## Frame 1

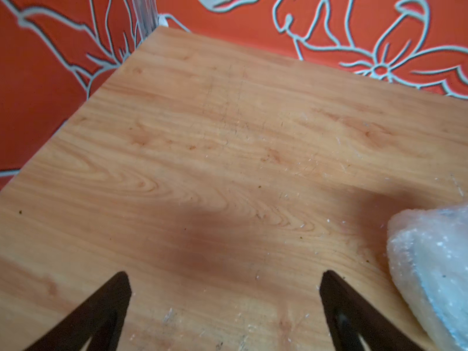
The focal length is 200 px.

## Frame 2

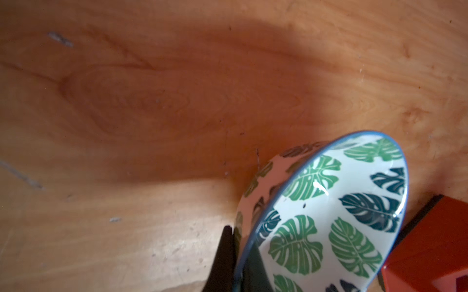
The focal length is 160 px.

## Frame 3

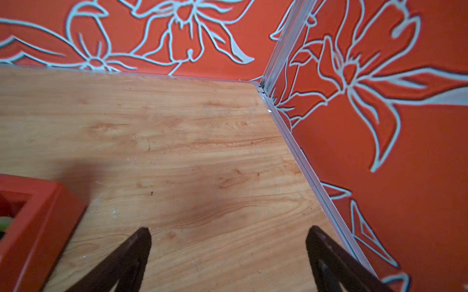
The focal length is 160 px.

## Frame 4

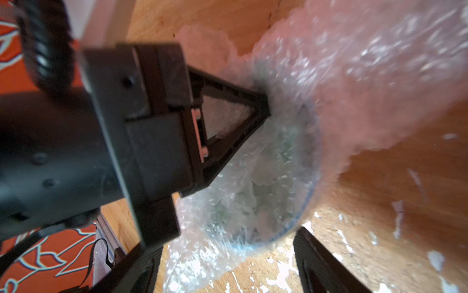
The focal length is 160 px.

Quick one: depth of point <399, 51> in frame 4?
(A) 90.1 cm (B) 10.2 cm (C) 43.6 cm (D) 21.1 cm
(B) 10.2 cm
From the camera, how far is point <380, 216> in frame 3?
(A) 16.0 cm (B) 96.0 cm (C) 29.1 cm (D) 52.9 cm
(C) 29.1 cm
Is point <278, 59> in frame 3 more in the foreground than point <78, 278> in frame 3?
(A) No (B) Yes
(A) No
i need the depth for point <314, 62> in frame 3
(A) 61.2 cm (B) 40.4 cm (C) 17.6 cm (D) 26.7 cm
(B) 40.4 cm
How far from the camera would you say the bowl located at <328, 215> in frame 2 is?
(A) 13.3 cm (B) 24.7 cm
(A) 13.3 cm
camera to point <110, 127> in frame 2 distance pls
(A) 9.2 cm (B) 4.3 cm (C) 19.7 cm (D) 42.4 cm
(A) 9.2 cm
